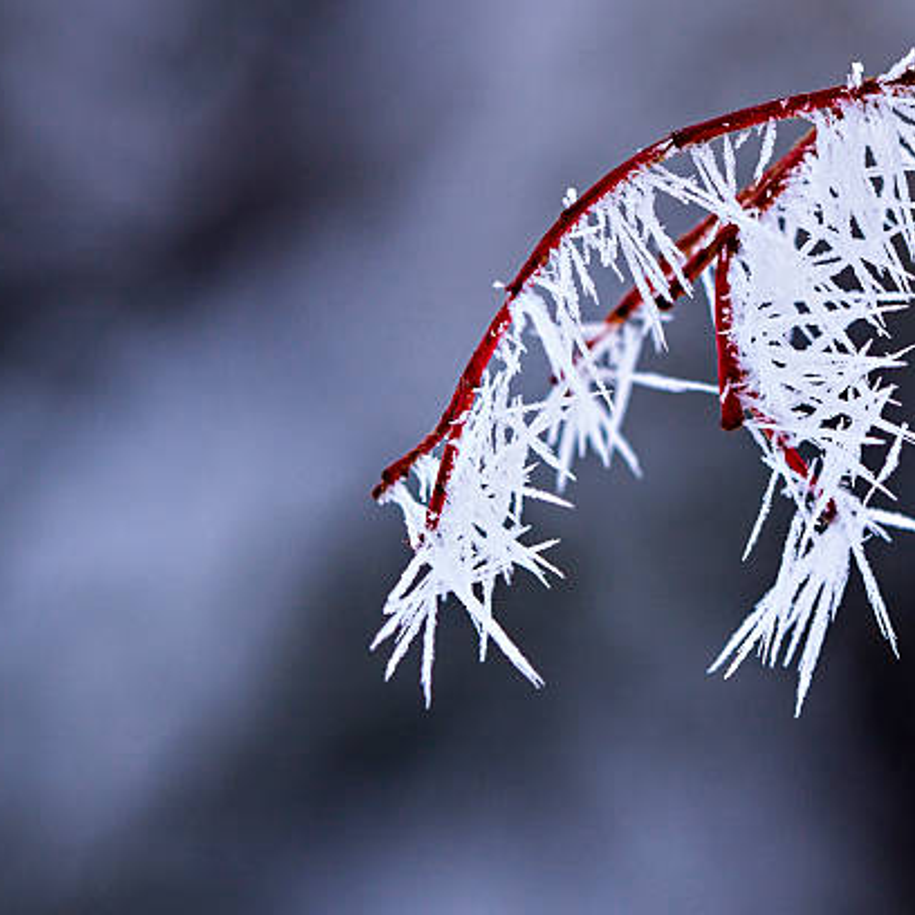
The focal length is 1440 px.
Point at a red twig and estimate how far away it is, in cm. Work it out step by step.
Position in the image: (552, 245)
Edges: (377, 496), (866, 84)
Size in the image = sqrt((866 - 377)^2 + (496 - 84)^2) = 639 px
Actual size: about 4.7 cm
Depth = focal length * actual size / size in the image = 1440 * 4.7 / 639 = 10.6 cm
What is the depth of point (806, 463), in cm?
11.4
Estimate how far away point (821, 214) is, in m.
0.112
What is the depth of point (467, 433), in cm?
11.1
